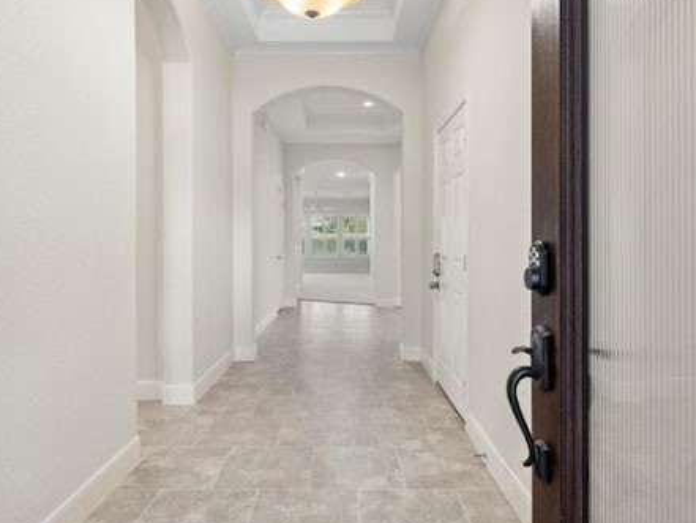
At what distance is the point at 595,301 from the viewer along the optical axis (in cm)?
80

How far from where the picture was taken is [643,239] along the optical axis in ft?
2.38

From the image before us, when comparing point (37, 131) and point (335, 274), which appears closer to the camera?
point (37, 131)

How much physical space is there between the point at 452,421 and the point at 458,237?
49.5 inches

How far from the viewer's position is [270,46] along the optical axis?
4890 mm

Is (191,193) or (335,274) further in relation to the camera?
(335,274)

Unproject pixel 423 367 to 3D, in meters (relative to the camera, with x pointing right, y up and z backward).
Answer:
(0.73, -1.02, -4.97)

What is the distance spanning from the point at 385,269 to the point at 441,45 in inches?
233

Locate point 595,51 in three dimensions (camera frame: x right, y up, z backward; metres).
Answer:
(0.38, 0.32, -0.80)

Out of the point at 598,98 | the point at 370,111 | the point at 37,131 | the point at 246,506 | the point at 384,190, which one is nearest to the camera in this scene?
the point at 598,98

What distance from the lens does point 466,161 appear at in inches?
130

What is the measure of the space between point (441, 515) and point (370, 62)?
415 cm

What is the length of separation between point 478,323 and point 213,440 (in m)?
1.74

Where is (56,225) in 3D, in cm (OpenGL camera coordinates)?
(-114, 14, -200)

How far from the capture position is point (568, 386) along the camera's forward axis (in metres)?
0.81

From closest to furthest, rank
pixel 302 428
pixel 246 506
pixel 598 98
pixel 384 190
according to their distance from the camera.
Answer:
pixel 598 98 < pixel 246 506 < pixel 302 428 < pixel 384 190

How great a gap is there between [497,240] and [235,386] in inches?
105

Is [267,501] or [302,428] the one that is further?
[302,428]

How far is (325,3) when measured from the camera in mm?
2827

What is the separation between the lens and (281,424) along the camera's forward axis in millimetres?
3399

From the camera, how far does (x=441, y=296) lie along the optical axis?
429 centimetres

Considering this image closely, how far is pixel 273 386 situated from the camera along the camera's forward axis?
170 inches

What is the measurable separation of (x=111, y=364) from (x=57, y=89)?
125cm
